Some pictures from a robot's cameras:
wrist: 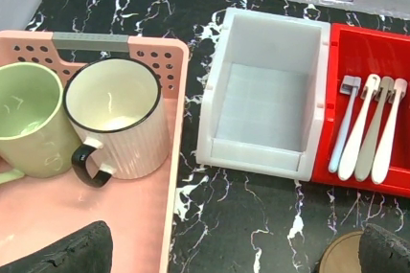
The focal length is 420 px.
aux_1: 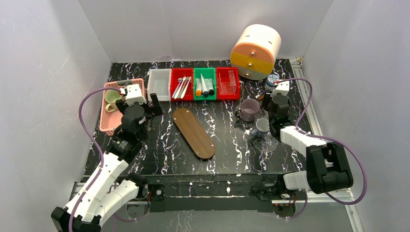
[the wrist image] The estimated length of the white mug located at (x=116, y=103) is 12 cm.
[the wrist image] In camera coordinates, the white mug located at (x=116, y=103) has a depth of 41 cm.
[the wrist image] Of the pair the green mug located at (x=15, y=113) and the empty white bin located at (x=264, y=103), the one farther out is the empty white bin.
